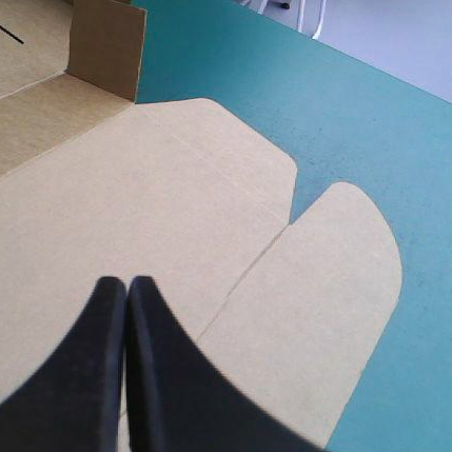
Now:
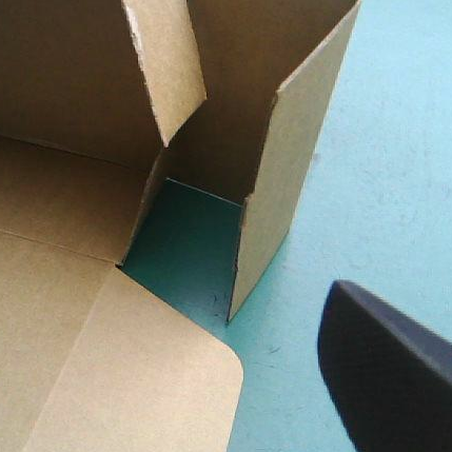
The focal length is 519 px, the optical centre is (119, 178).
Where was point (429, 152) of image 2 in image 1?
[416, 238]
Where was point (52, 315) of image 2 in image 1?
[56, 274]
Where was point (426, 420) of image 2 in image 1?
on the gripper
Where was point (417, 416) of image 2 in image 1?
on the gripper
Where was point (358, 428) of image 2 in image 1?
on the gripper
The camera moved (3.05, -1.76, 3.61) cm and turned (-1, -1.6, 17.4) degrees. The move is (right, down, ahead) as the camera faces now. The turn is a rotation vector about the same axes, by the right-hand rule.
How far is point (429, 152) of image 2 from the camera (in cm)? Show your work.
Match in image 1: (416, 238)
Lens distortion: small
Corrected for the turn = (416, 238) rotated by (1, 1.6, -17.4) degrees = (438, 135)
Shift in y = 135 - 152 = -17 px
Pixels from centre = 135 - 178 = -43 px
Depth = (focal length · move down - pixels from centre · move ahead) / shift = (519 · (-1.76) - (-43) · 3.61) / (-17) = (-913.44 - (-155.23)) / (-17) = -758.21 / (-17) = 44.6 cm
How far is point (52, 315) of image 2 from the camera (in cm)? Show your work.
Match in image 1: (56, 274)
Lens distortion: small
Corrected for the turn = (56, 274) rotated by (1, 1.6, -17.4) degrees = (101, 277)
Shift in x = 101 - 52 = 49 px
Pixels from centre = 101 - 119 = -18 px
Depth = (focal length · move right - pixels from centre · move ahead) / shift = (519 · 3.05 - (-18) · 3.61) / 49 = (1582.95 - (-64.98)) / 49 = 1647.93 / 49 = 33.6 cm
